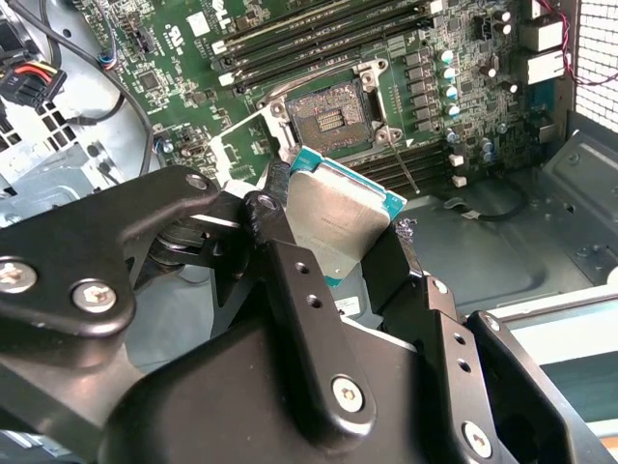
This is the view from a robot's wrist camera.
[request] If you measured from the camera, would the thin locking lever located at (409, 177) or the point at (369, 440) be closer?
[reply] point at (369, 440)
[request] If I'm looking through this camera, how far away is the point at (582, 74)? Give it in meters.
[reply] 0.243
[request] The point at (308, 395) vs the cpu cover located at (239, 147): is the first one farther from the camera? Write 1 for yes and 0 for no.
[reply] 0
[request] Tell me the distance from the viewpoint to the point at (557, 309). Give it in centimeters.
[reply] 20.9
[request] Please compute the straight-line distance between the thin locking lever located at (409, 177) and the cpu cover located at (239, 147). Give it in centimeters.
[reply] 13.9
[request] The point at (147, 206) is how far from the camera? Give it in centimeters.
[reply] 8.7
